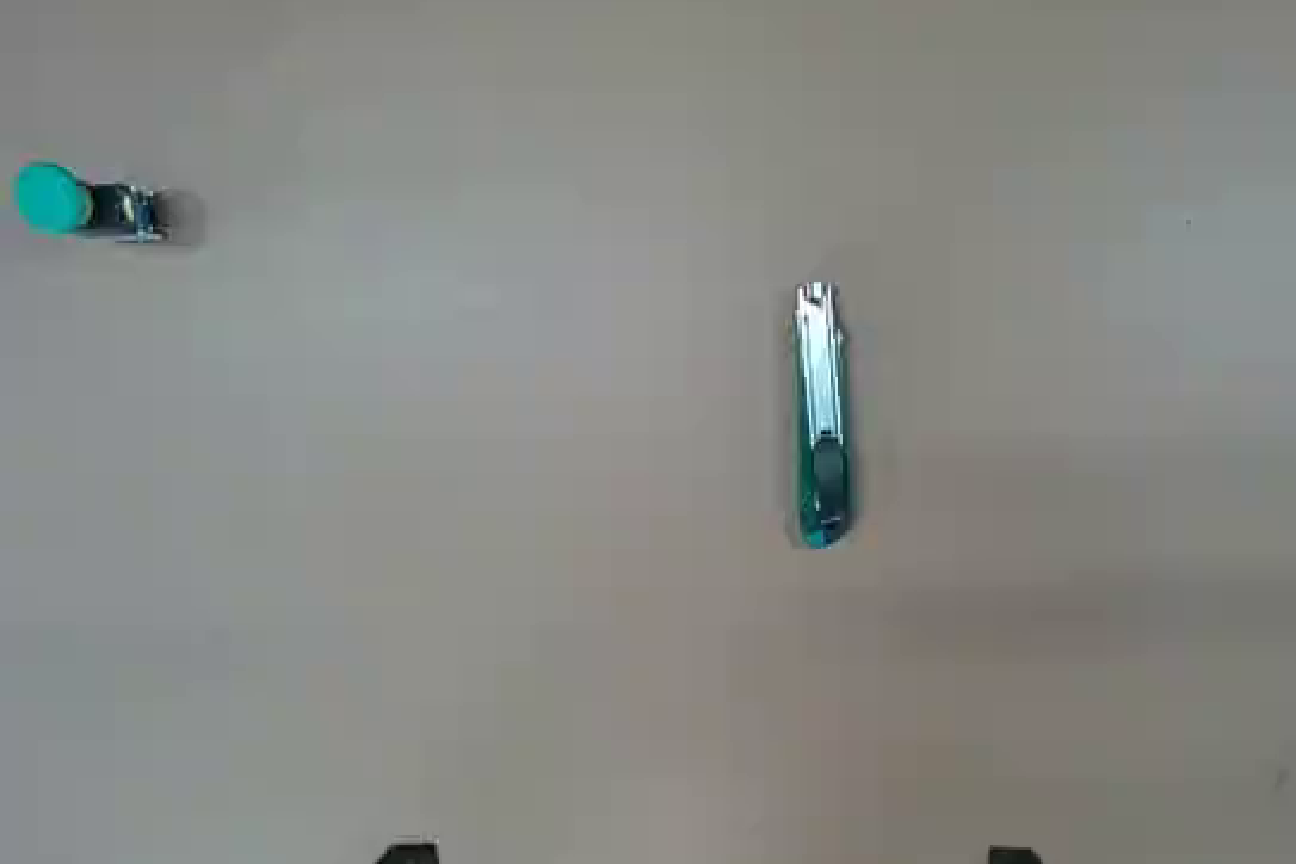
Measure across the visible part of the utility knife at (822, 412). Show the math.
Physical span ≈ 17.3 cm
Edge pixels: (821, 282), (825, 547)
Span in the image = √((825 - 821)² + (547 - 282)²) = 265 px
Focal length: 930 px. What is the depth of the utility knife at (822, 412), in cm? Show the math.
Distance = focal length × physical span / span in the image = 930 × 17.3 / 265 = 60.7 cm
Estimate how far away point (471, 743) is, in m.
0.670
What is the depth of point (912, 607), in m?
0.644
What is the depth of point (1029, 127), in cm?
57.8
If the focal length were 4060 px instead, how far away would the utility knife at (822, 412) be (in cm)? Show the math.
Distance = focal length × physical span / span in the image = 4060 × 17.3 / 265 = 265.0 cm
